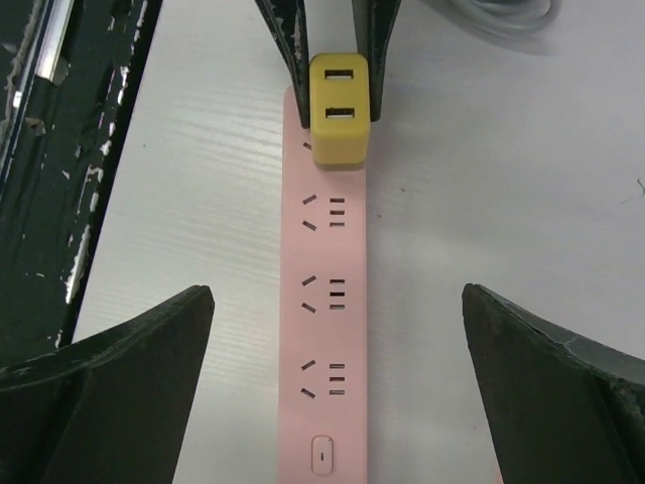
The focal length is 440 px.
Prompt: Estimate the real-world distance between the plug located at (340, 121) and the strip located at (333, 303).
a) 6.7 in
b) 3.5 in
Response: b) 3.5 in

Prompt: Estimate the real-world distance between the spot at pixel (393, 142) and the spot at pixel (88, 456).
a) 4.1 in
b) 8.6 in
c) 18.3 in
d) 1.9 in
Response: b) 8.6 in

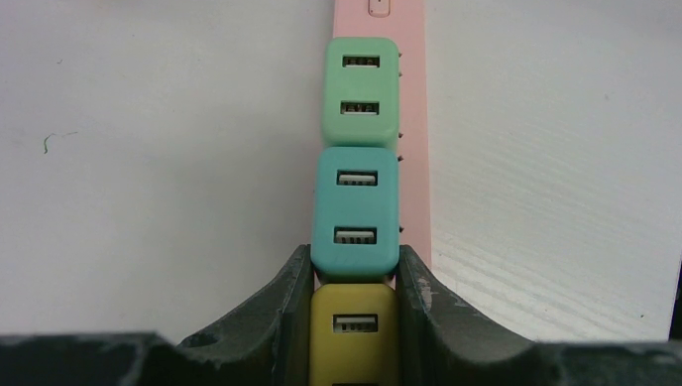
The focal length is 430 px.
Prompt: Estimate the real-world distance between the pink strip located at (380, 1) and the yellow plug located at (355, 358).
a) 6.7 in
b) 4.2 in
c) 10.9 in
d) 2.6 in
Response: a) 6.7 in

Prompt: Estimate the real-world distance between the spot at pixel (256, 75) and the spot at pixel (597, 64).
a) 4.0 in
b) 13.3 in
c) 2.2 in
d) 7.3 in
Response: d) 7.3 in

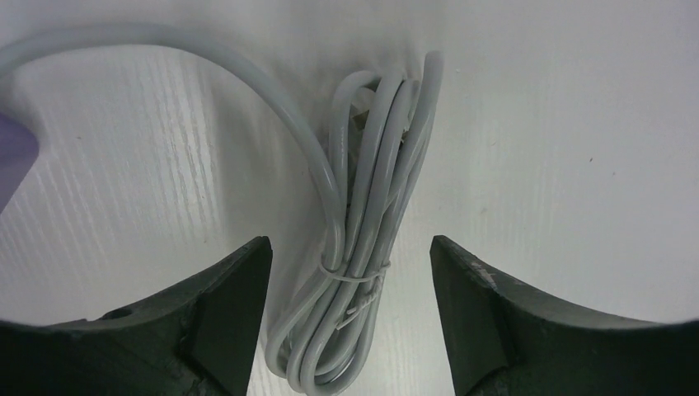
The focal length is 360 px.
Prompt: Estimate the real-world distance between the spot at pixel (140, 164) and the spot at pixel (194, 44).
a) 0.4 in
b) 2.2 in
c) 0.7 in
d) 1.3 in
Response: b) 2.2 in

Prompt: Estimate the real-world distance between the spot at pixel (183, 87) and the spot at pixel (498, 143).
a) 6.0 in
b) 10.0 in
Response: a) 6.0 in

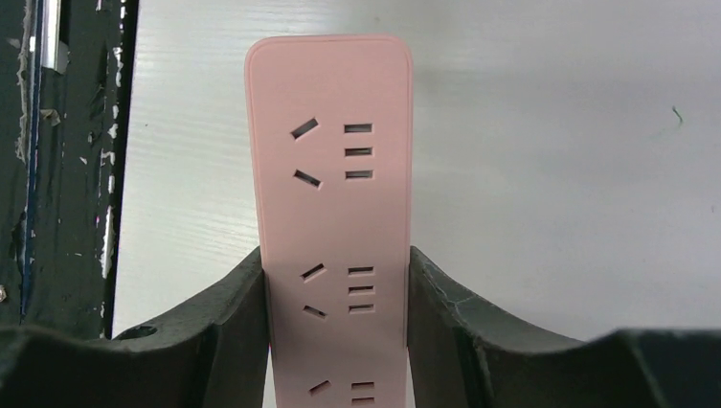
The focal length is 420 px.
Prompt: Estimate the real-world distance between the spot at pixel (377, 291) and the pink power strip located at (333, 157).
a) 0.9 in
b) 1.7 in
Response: b) 1.7 in

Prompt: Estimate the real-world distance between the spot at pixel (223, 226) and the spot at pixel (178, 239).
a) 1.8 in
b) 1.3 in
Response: b) 1.3 in

